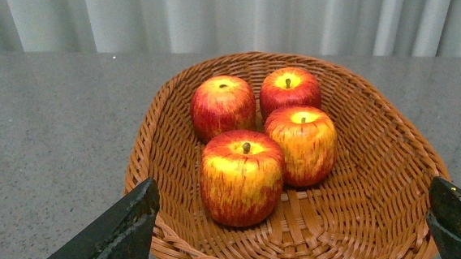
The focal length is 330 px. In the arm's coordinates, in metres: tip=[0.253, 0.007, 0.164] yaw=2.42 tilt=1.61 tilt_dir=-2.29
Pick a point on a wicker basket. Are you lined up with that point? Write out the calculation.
Wicker basket: pixel (346, 239)
Where the gripper would land if lowered straight down: below the picture
Gap right in the picture: about 0.061 m
Gap up in the picture: about 0.095 m
Picture right, in the arm's axes = (cos(yaw), sin(yaw)) = (cos(2.42), sin(2.42)) = (-0.751, 0.661)
Picture up, in the arm's axes = (-sin(yaw), cos(yaw)) = (-0.661, -0.751)
Move = gap right * picture right + gap up * picture up = 0.061 * (-0.751, 0.661) + 0.095 * (-0.661, -0.751) = (-0.109, -0.031) m
New position = tip + move = (0.253, 0.007) + (-0.109, -0.031) = (0.144, -0.024) m
Distance to move = sqrt((-0.109)^2 + (-0.031)^2) = 0.113 m
Lined up (within 0.02 m)? 0.113 >= 0.02, so no
